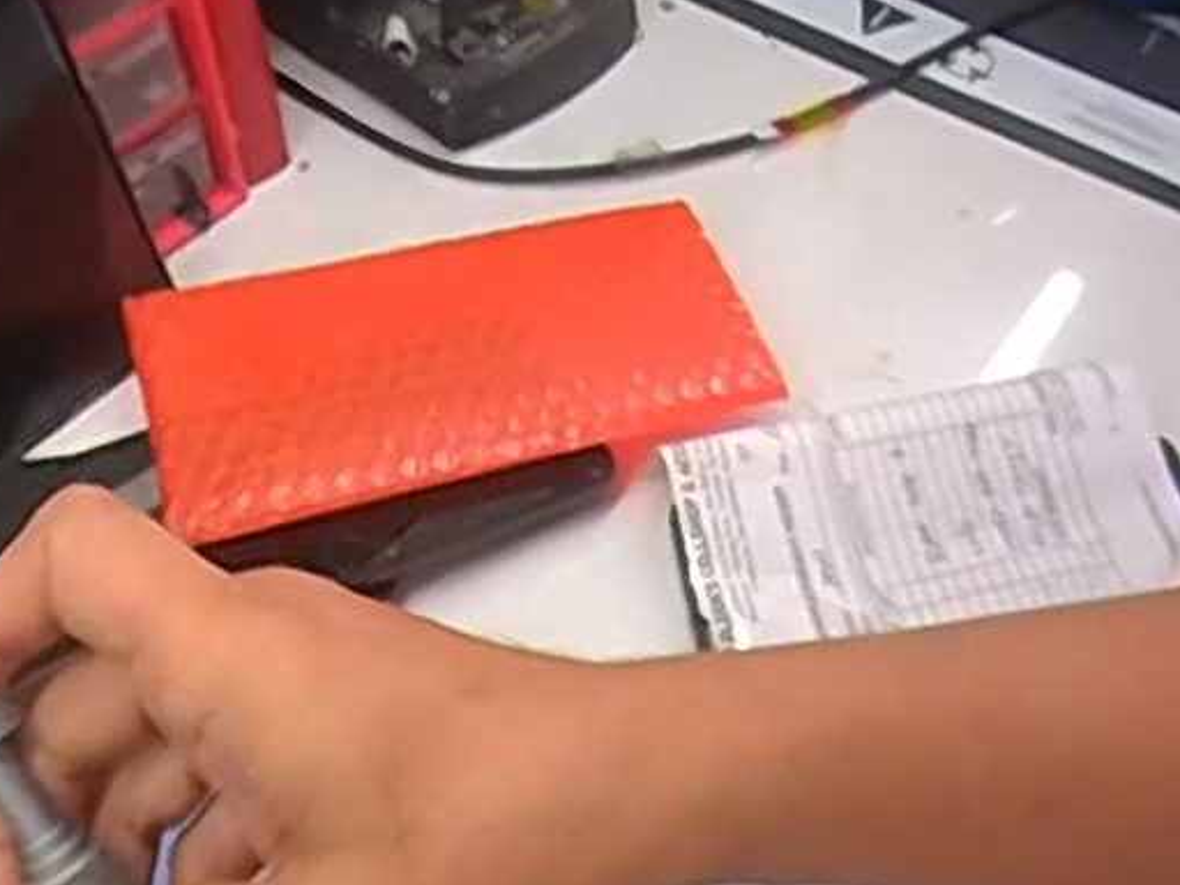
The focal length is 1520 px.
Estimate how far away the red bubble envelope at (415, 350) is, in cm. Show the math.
Endpoints: (146, 420), (746, 300)
Physical size ≈ 18.3 cm
Size in pixels = √((746 - 146)² + (420 - 300)²) = 612 px
Distance from the camera = focal length · physical size / size in pixels = 1520 · 18.3 / 612 = 45.5 cm
